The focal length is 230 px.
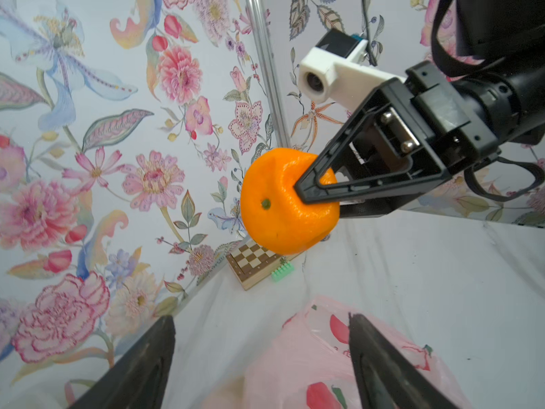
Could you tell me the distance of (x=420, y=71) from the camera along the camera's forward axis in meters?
0.133

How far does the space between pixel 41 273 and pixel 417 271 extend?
73.8 centimetres

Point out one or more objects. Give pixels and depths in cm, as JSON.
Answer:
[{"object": "small checkered board", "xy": [249, 261], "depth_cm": 61.4}]

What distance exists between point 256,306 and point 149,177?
0.380m

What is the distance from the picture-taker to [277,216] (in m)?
0.154

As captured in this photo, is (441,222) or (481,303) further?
(441,222)

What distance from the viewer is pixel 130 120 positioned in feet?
1.584

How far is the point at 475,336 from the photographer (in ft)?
1.276

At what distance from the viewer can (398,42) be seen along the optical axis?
55.8 cm

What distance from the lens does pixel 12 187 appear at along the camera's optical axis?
0.358m

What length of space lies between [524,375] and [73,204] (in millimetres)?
770

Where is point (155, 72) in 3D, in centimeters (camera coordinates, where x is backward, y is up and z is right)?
(-51.0, 28.5, -27.2)

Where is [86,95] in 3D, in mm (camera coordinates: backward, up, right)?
(-417, 196, -356)

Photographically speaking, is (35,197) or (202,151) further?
(202,151)

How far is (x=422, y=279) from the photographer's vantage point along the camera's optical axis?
493 mm

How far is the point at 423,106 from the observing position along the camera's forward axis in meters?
0.130

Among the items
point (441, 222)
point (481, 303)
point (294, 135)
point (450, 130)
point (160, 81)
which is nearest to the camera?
point (450, 130)

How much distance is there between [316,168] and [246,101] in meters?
0.670
